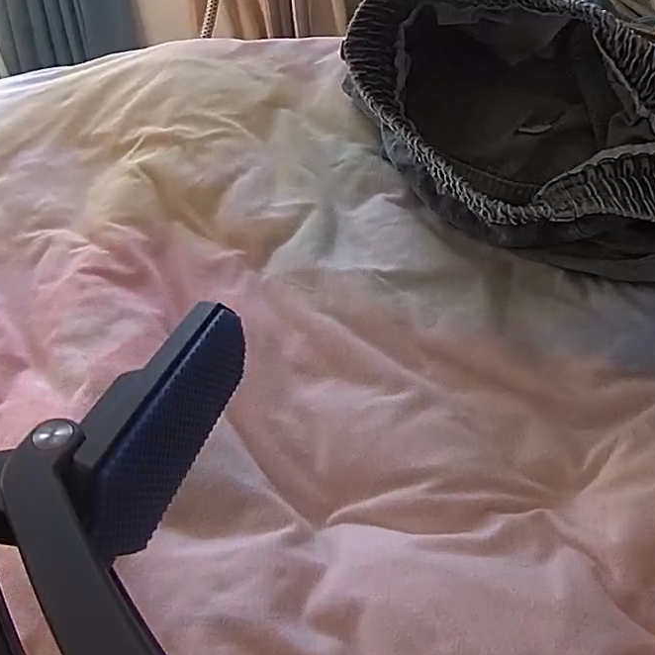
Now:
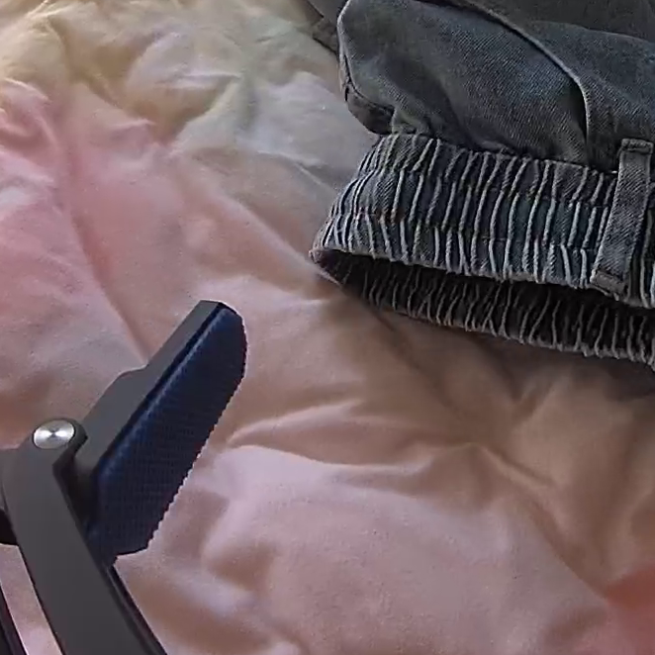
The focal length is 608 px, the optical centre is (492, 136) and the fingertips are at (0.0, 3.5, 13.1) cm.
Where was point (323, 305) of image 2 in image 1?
[403, 398]
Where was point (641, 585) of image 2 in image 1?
out of view
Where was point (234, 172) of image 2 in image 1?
[318, 289]
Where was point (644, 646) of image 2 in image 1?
out of view
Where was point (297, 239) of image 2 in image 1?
[378, 340]
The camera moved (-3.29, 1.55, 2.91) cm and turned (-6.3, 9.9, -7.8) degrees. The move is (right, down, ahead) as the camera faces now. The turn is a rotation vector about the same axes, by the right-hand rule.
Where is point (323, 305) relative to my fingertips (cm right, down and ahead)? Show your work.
Same point in image 1: (403, 398)
Lens distortion: significant, but it mostly cancels in the depth
With the camera's turn undone = (403, 398) rotated by (6.3, -9.9, 7.8) degrees = (267, 310)
Shift in x = 267 - 323 = -56 px
Pixels from centre = 267 - 492 = -225 px
Depth = (focal length × move right - pixels from centre × move ahead) / shift = (608 × (-3.29) - (-225) × 2.91) / (-56) = (-2000.32 - (-654.75)) / (-56) = -1345.57 / (-56) = 24.0 cm
Right of the camera ≈ -7.1 cm
Down from the camera ≈ 7.0 cm
From the fingertips = (right, down, depth) - fingertips = (-7.1, 7.0, 24.0) - (0.0, 3.5, 13.1) = (-7.1, 3.5, 10.9) cm
Would the fingertips close on that exact spot? no
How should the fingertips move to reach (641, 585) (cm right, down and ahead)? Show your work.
Same point in image 1: out of view, so can't triangulate
Estimated depth ≈ 16.7 cm
Right of the camera ≈ 5.3 cm
Down from the camera ≈ 15.9 cm
From the fingertips = (right, down, depth) - fingertips = (5.3, 15.9, 16.7) - (0.0, 3.5, 13.1) = (5.3, 12.4, 3.6) cm
Would the fingertips close on that exact spot? no
